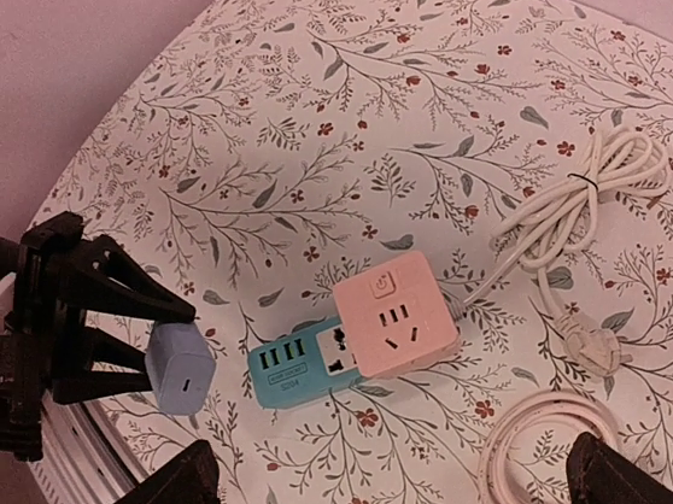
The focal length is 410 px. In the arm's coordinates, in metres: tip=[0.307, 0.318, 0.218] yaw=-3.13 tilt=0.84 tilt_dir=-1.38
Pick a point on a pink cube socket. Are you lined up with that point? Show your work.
Pink cube socket: pixel (392, 317)
Where the gripper would land if lowered straight down: (447, 430)
Error right in the picture ≈ -0.021 m
Error up in the picture ≈ 0.067 m
Picture right, in the arm's axes = (cos(yaw), sin(yaw)) = (cos(-3.13), sin(-3.13)) = (-1.000, -0.012)
Picture up, in the arm's axes = (-sin(yaw), cos(yaw)) = (0.012, -1.000)
Move = error right × picture right + error up × picture up = -0.021 × (-1.000, -0.012) + 0.067 × (0.012, -1.000) = (0.022, -0.067) m
Goal = tip + move = (0.307, 0.318) + (0.022, -0.067) = (0.329, 0.251) m
Distance to move = √(0.022² + (-0.067)²) = 0.071 m
Lined up (within 0.02 m)? 0.071 ≥ 0.02, so no
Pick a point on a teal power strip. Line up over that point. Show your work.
Teal power strip: pixel (296, 363)
Where the gripper would land if lowered straight down: (447, 430)
Error right in the picture ≈ -0.106 m
Error up in the picture ≈ 0.050 m
Picture right, in the arm's axes = (cos(yaw), sin(yaw)) = (cos(-3.13), sin(-3.13)) = (-1.000, -0.012)
Picture up, in the arm's axes = (-sin(yaw), cos(yaw)) = (0.012, -1.000)
Move = error right × picture right + error up × picture up = -0.106 × (-1.000, -0.012) + 0.050 × (0.012, -1.000) = (0.107, -0.049) m
Goal = tip + move = (0.307, 0.318) + (0.107, -0.049) = (0.414, 0.269) m
Distance to move = √(0.107² + (-0.049)²) = 0.118 m
Lined up before the move (within 0.02 m)? 0.118 ≥ 0.02, so no
